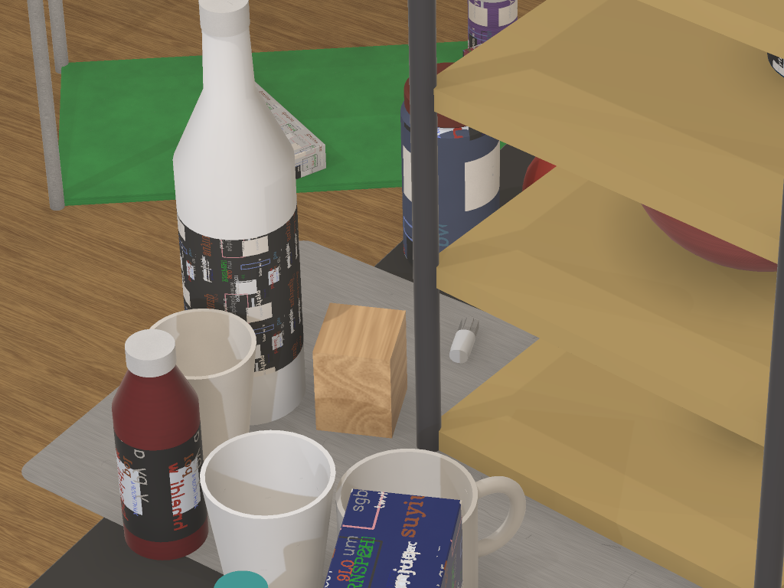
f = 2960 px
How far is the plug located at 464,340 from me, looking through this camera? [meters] 1.98 m.
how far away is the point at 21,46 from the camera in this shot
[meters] 3.81 m.
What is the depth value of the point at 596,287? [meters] 1.80 m.
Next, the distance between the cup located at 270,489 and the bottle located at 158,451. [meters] 0.07 m.
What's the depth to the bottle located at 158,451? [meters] 1.77 m.
